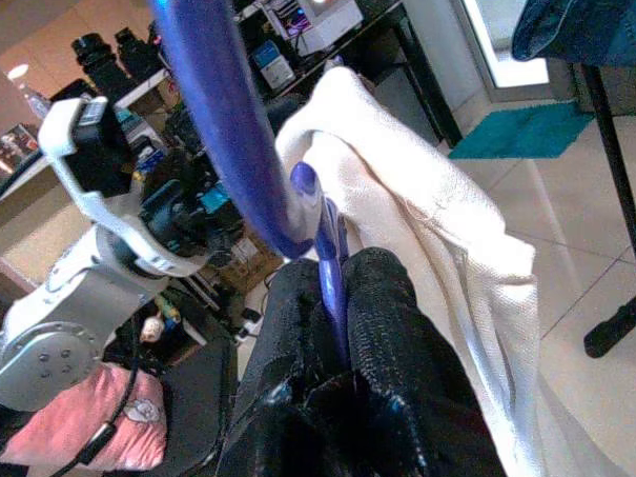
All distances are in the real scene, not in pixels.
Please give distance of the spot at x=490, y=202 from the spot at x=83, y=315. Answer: 244 millimeters
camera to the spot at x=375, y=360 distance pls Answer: 62 millimeters
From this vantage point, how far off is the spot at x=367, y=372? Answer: 61 millimeters
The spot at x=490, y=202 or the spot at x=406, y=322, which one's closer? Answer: the spot at x=406, y=322
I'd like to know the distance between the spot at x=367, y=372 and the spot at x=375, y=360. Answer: 2 millimeters
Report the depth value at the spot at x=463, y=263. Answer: 143 millimeters
